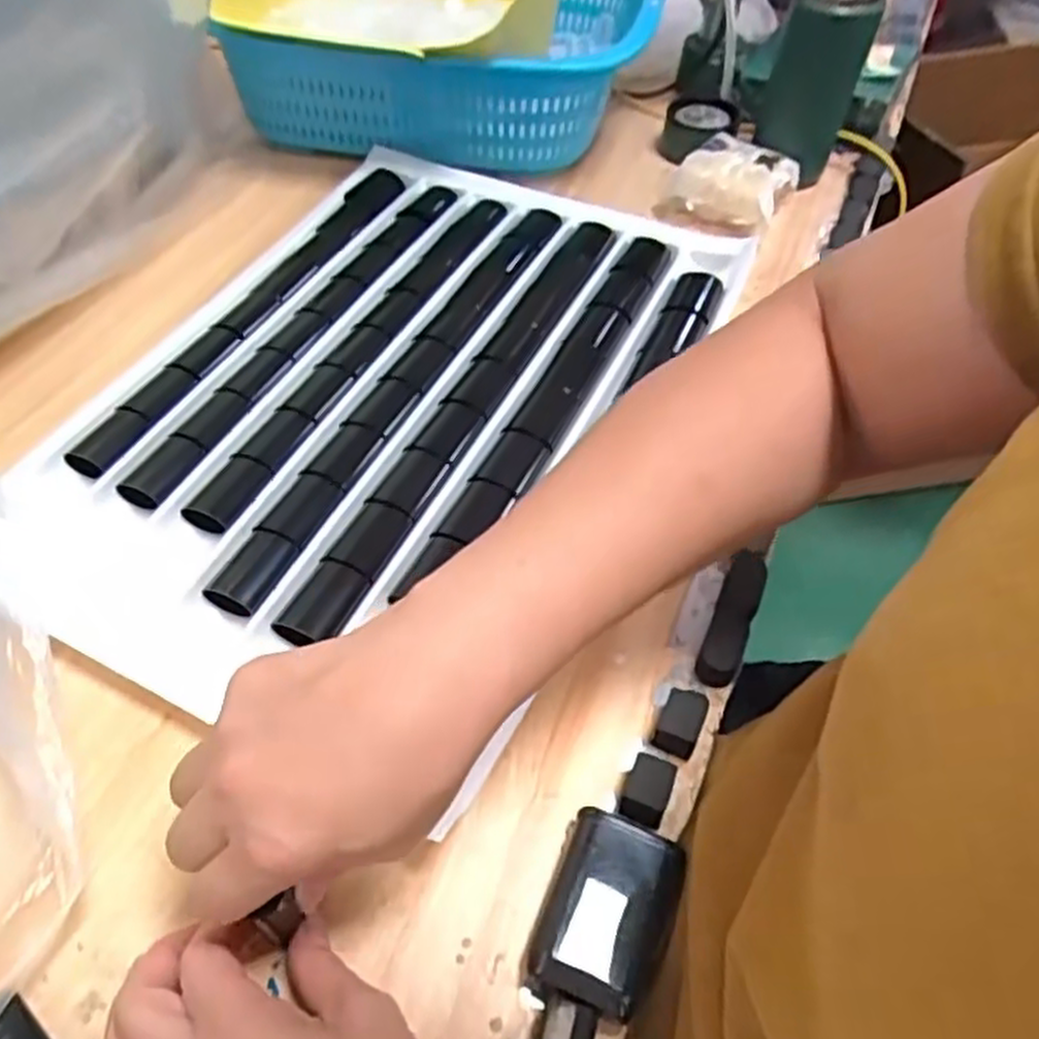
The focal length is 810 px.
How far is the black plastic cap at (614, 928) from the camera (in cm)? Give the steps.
Edges: (616, 814), (547, 1000)
Physical size ~ 8.2 cm
Size in the image = sqrt((616 - 547)**2 + (1000 - 814)**2) = 198 px
Distance = focal length * physical size / size in the image = 810 * 8.2 / 198 = 33.5 cm
